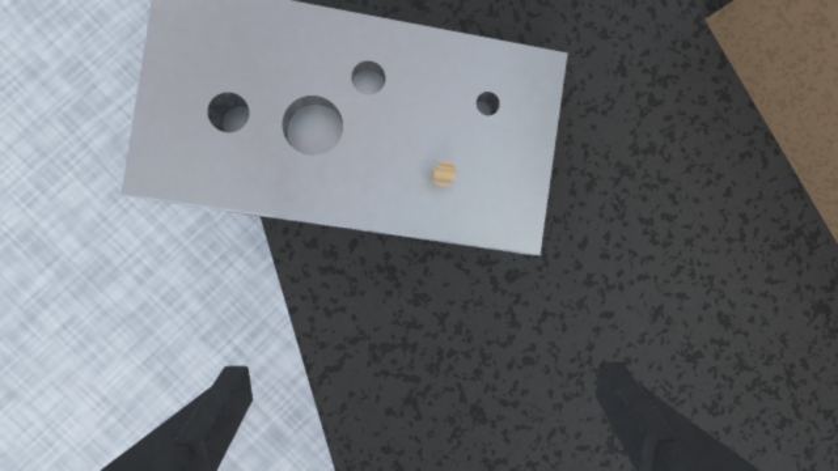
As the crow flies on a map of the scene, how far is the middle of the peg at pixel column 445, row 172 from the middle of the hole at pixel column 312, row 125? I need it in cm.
4.3 cm.

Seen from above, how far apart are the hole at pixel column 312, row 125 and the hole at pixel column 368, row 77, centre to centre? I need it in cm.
2.3 cm.

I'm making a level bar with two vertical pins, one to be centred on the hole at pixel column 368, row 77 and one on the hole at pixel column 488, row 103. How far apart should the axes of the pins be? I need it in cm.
3.9 cm.

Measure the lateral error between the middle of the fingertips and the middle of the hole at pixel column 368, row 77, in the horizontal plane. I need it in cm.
8.5 cm.

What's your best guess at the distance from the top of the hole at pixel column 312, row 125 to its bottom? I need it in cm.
1.0 cm.

